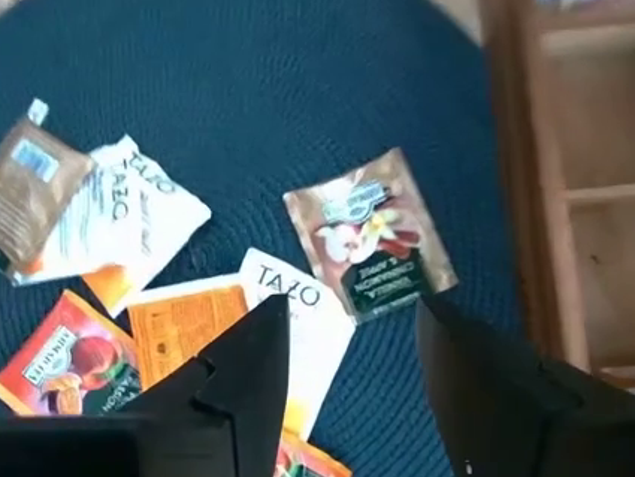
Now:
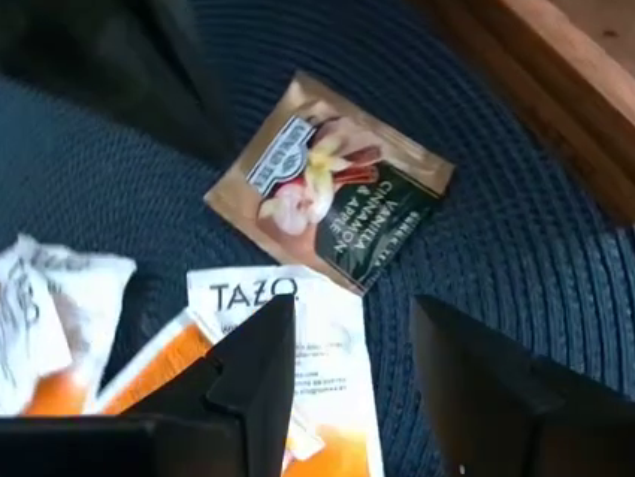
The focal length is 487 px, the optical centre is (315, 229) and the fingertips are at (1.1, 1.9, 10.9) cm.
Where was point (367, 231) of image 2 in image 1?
[381, 288]
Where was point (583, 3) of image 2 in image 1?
[592, 226]
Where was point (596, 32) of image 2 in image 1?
[586, 253]
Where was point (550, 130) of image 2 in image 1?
[525, 300]
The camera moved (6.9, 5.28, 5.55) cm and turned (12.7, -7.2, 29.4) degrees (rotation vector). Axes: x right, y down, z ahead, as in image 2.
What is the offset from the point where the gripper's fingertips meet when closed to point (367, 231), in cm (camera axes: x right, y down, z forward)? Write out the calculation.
Match in image 1: (381, 288)
Lens distortion: small
Without the rotation = (381, 288) rotated by (-12.7, 7.2, -29.4) degrees = (497, 341)
Parallax in x = 497 - 367 = 130 px
Pixels from centre = 497 - 315 = 182 px
Depth = (focal length * move right - pixels from centre * move ahead) / parallax = (487 * 6.9 - 182 * 5.55) / 130 = (3360.3 - 1010.1) / 130 = 2350.2 / 130 = 18.1 cm
Right of the camera = (x - centre x) * depth / focal length = (367 - 315) * 18.1 / 487 = 1.9 cm
Down from the camera = (y - centre y) * depth / focal length = (231 - 229) * 18.1 / 487 = 0.1 cm
From the fingertips = (right, down, depth) - fingertips = (1.9, 0.1, 18.1) - (1.1, 1.9, 10.9) = (0.8, -1.8, 7.2) cm
Would closing now pinch that exact spot? no
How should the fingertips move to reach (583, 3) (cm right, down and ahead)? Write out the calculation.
Match in image 1: (592, 226)
Lens distortion: small
Without the rotation = (592, 226) rotated by (-12.7, 7.2, -29.4) degrees = (661, 171)
Parallax in y = 171 - 3 = 168 px
Pixels from centre = 171 - 229 = -58 px
Depth = (focal length * move down - pixels from centre * move ahead) / parallax = (487 * 5.28 - (-58) * 5.55) / 168 = (2571.36 - (-321.9)) / 168 = 2893.26 / 168 = 17.2 cm
Right of the camera = (x - centre x) * depth / focal length = (583 - 315) * 17.2 / 487 = 9.5 cm
Down from the camera = (y - centre y) * depth / focal length = (3 - 229) * 17.2 / 487 = -8.0 cm
From the fingertips = (right, down, depth) - fingertips = (9.5, -8.0, 17.2) - (1.1, 1.9, 10.9) = (8.4, -9.9, 6.3) cm
Would closing now pinch that exact spot? no
